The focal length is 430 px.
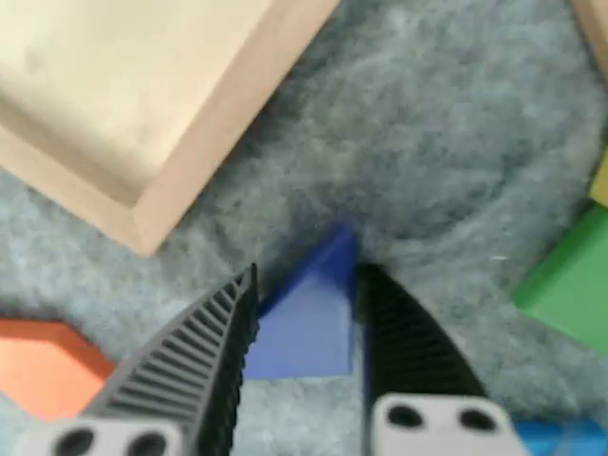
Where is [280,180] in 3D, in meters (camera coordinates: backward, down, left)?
(-0.108, -0.012, 0.005)

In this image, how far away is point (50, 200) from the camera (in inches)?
4.40

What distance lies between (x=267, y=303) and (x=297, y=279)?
13 mm

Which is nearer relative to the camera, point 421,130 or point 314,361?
point 421,130

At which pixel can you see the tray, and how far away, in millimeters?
[218, 124], 102 millimeters

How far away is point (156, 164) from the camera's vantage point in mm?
107

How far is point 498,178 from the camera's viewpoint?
0.352 feet

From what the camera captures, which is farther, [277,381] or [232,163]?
[277,381]

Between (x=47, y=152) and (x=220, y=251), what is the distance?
4.9 centimetres

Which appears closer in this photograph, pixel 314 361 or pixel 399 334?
pixel 399 334

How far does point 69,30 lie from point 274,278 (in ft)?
0.25

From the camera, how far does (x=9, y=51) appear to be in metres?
0.10

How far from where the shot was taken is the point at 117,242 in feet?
0.38

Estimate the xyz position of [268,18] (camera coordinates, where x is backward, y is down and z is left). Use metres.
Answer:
(-0.093, -0.045, 0.007)

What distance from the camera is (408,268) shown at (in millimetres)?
119

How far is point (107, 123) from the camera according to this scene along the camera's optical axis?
103mm

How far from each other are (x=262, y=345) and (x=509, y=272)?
0.07 m

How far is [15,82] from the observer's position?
3.91 inches
